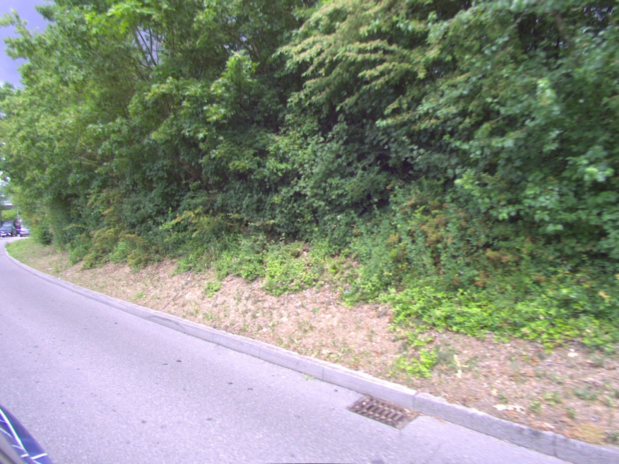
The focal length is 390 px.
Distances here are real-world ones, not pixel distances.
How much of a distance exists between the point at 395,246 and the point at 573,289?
1788 mm

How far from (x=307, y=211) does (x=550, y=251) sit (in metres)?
3.66

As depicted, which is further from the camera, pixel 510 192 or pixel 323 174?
pixel 323 174

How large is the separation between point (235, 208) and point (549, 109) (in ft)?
17.5

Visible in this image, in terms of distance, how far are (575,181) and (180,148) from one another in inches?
293

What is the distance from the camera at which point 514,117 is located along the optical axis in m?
4.10

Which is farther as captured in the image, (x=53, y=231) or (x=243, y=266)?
(x=53, y=231)

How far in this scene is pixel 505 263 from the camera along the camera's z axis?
394 cm

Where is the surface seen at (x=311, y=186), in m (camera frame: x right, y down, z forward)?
(0.03, -0.69, 5.99)

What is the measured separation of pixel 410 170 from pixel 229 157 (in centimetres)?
305

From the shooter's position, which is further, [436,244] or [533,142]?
[436,244]

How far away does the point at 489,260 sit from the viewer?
4095 millimetres

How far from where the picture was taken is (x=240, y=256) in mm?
6738

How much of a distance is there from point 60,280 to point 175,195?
4.78 meters

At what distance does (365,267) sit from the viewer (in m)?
5.25

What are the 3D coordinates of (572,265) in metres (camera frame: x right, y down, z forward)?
(2.39, 0.29, 3.48)

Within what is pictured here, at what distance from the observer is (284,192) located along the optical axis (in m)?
6.26

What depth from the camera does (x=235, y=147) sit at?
20.6 ft

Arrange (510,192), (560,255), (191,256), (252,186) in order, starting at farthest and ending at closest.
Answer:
(191,256) → (252,186) → (510,192) → (560,255)

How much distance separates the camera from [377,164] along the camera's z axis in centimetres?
622

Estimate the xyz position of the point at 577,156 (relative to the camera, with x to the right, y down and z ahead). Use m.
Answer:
(2.82, -0.78, 4.04)

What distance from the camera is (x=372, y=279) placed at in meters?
4.69

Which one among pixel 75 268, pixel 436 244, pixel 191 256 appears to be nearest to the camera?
pixel 436 244
